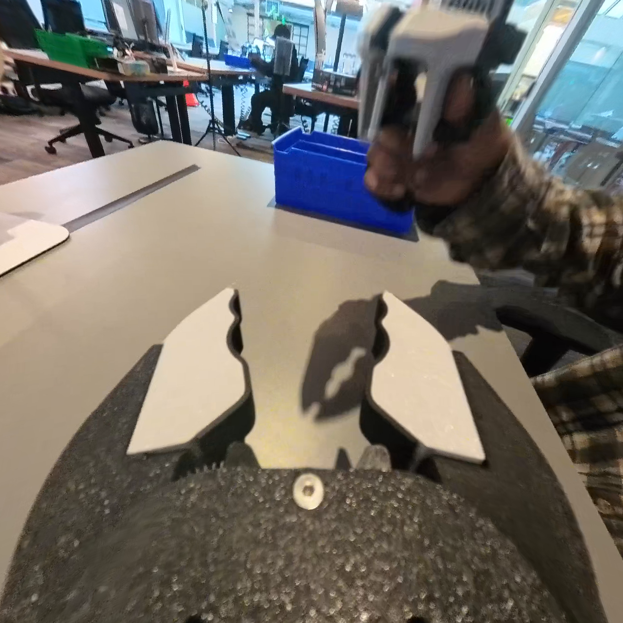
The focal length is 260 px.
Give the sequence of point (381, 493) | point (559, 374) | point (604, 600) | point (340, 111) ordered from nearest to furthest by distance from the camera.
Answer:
point (381, 493) < point (604, 600) < point (559, 374) < point (340, 111)

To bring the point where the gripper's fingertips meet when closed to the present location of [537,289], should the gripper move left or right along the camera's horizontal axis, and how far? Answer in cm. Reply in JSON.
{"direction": "right", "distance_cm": 42.7}

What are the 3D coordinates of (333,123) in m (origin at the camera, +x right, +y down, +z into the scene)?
(0.285, -2.485, 3.448)

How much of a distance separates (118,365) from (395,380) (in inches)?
9.32

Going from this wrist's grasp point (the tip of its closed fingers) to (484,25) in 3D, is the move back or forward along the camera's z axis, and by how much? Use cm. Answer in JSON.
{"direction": "back", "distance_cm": 2.6}

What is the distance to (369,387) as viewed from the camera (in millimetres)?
75

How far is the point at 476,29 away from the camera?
0.117 metres

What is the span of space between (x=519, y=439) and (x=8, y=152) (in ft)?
12.058

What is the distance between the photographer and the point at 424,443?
0.203ft

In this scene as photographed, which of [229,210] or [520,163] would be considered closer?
[520,163]

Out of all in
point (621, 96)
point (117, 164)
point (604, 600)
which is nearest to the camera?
point (604, 600)

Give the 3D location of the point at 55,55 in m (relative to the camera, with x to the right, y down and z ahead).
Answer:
(-1.581, -1.581, 1.615)

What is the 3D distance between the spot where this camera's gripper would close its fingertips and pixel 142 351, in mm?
181

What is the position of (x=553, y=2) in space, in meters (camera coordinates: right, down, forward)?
(2.842, -3.633, 3.075)

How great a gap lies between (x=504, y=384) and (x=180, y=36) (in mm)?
6925

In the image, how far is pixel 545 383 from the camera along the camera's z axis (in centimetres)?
32.1

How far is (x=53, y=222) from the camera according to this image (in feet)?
1.153

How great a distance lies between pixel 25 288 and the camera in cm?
26.3

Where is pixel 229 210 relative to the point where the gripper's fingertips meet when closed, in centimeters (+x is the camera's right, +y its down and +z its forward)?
(-14.4, -16.8, 31.8)

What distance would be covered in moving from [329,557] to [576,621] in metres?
0.038

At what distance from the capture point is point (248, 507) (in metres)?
0.047

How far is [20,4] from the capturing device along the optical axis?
6.733 feet

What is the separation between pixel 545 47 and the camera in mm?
3239

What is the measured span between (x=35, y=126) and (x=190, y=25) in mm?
3471

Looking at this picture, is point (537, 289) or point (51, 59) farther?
point (51, 59)

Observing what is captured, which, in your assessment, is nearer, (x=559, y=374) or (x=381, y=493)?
(x=381, y=493)

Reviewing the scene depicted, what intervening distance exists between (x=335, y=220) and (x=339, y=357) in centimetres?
32.9
